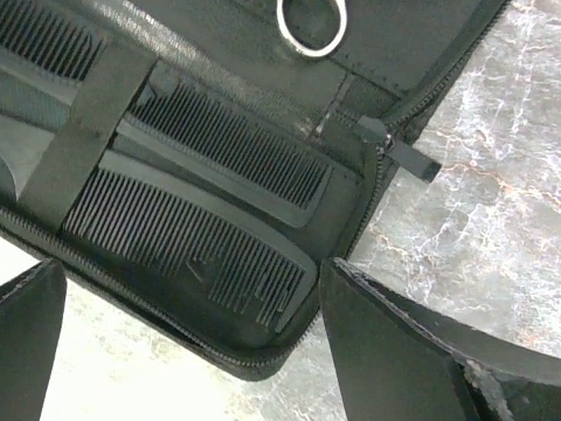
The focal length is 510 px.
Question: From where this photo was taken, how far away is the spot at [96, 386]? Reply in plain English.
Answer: That's 20.7 cm.

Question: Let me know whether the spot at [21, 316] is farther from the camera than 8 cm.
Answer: yes

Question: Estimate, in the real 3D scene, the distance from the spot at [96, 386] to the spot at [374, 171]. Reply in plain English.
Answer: Close to 14.5 cm.

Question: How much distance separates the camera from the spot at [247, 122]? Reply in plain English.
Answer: Looks like 19.2 cm.

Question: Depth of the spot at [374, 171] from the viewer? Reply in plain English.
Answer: It's roughly 19.4 cm from the lens.

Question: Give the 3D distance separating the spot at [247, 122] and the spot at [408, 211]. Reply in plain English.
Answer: roughly 7.3 cm

